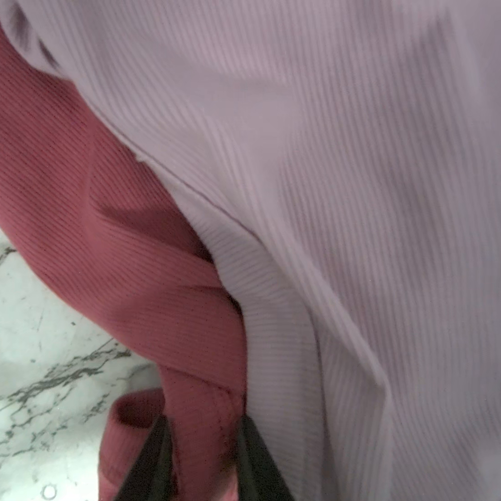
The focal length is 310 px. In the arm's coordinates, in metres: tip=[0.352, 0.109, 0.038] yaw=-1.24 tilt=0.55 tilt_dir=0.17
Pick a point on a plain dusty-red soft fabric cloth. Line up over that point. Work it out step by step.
Plain dusty-red soft fabric cloth: pixel (66, 212)
Spot straight below the gripper: (203, 435)
Offset right in the image ≈ -0.044 m
Offset up in the image ≈ 0.066 m
Image right, in the arm's axes = (cos(yaw), sin(yaw)) = (cos(-1.24), sin(-1.24)) = (0.325, -0.946)
Image up, in the arm's axes = (-sin(yaw), cos(yaw)) = (0.946, 0.325)
Move = offset right · image right + offset up · image up = -0.044 · (0.325, -0.946) + 0.066 · (0.946, 0.325) = (0.048, 0.063) m
Goal = tip + move = (0.352, 0.109) + (0.048, 0.063) = (0.400, 0.172) m
Distance to move = √(0.048² + 0.063²) = 0.079 m
Lined up before the move (within 0.02 m)? 0.079 ≥ 0.02, so no
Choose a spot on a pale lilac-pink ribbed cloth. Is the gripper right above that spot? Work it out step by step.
Pale lilac-pink ribbed cloth: pixel (396, 188)
Spot straight below the gripper: (203, 435)
Offset right in the image ≈ 0.046 m
Offset up in the image ≈ 0.066 m
Image right, in the arm's axes = (cos(yaw), sin(yaw)) = (cos(-1.24), sin(-1.24)) = (0.325, -0.946)
Image up, in the arm's axes = (-sin(yaw), cos(yaw)) = (0.946, 0.325)
Move = offset right · image right + offset up · image up = 0.046 · (0.325, -0.946) + 0.066 · (0.946, 0.325) = (0.077, -0.022) m
Goal = tip + move = (0.352, 0.109) + (0.077, -0.022) = (0.429, 0.087) m
Distance to move = √(0.077² + (-0.022)²) = 0.080 m
Lined up (within 0.02 m)? 0.080 ≥ 0.02, so no
